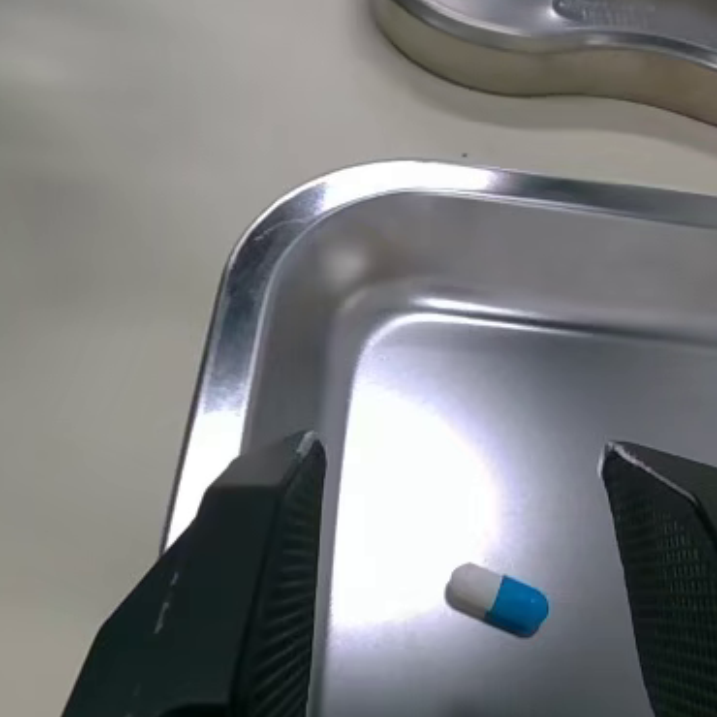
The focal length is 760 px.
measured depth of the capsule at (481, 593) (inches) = 6
